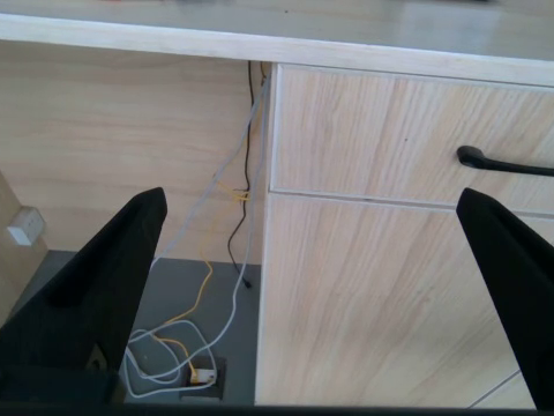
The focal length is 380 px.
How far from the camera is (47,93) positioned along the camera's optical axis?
923 millimetres

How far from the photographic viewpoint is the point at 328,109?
0.30 meters

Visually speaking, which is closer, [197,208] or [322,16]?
[322,16]

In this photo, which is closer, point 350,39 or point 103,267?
point 103,267

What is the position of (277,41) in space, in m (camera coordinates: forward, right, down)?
(0.263, 0.001, -0.109)

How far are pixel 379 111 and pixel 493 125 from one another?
0.300ft

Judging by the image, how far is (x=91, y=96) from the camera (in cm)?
91.9

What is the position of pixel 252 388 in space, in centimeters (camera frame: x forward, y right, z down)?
(105.7, -6.6, 49.3)

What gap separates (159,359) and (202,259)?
13.30 inches

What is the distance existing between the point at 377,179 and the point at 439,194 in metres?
0.06

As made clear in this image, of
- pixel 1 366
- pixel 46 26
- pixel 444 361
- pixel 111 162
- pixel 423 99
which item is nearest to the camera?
pixel 1 366

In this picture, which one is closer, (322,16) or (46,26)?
(46,26)

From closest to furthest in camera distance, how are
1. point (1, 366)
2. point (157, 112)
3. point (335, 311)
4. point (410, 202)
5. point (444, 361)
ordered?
point (1, 366) < point (410, 202) < point (335, 311) < point (444, 361) < point (157, 112)

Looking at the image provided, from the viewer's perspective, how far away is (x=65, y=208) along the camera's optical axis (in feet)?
3.92

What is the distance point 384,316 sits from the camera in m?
0.54

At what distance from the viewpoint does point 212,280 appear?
1.26 meters

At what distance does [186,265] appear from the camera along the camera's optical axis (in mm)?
1299

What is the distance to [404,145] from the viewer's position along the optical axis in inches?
12.81

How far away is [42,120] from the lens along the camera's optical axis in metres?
0.98

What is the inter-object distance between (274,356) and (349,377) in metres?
0.16

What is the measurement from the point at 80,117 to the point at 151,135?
0.17 meters

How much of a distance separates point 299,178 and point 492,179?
0.17 metres

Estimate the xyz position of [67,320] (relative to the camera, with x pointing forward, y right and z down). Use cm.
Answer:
(8.0, -4.2, 2.3)
